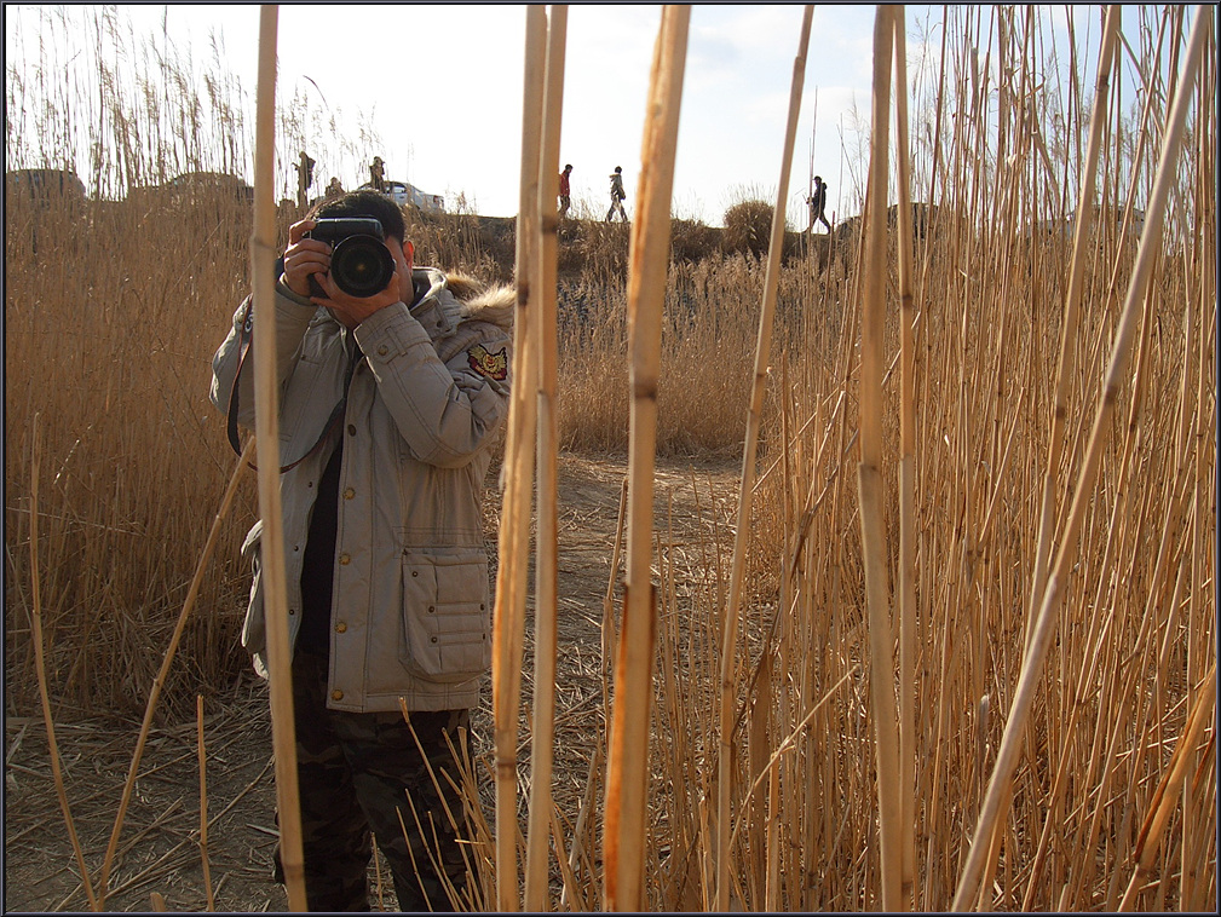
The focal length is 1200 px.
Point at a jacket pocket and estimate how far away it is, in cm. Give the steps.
Location: (255, 606)
Opposite edges: (254, 653), (255, 523)
Span in pixels = sqrt((255 - 254)^2 + (653 - 523)^2) = 130 px
Actual span ≈ 22.2 cm
Depth = focal length * actual span / span in pixels = 1200 * 22.2 / 130 = 204.9 cm
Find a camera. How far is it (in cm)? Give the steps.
Location: (356, 255)
Opposite edges: (333, 219), (378, 292)
Span in pixels = sqrt((378 - 333)^2 + (292 - 219)^2) = 86 px
Actual span ≈ 13.8 cm
Depth = focal length * actual span / span in pixels = 1200 * 13.8 / 86 = 192.6 cm
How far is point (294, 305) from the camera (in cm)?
193.7
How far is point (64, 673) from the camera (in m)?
2.918
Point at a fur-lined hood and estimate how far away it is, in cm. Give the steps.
Location: (466, 296)
Opposite edges: (414, 278), (513, 312)
Span in pixels = sqrt((513 - 414)^2 + (312 - 278)^2) = 105 px
Actual span ≈ 18.6 cm
Depth = focal length * actual span / span in pixels = 1200 * 18.6 / 105 = 212.6 cm
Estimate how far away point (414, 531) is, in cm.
200.7
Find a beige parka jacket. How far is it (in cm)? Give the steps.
Location: (391, 484)
Opposite edges: (395, 707), (413, 275)
Span in pixels = sqrt((413 - 395)^2 + (707 - 275)^2) = 432 px
Actual span ≈ 72.0 cm
Depth = focal length * actual span / span in pixels = 1200 * 72.0 / 432 = 200.0 cm
